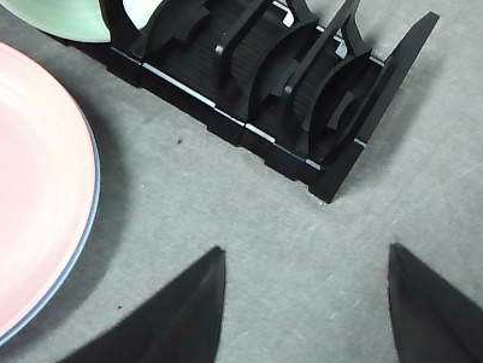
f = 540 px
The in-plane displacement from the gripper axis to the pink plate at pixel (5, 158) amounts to 6.8 in to the left and 2.1 in down.
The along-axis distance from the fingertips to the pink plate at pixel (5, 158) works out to 7.2 in.
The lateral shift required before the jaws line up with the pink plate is 6.8 in to the left.
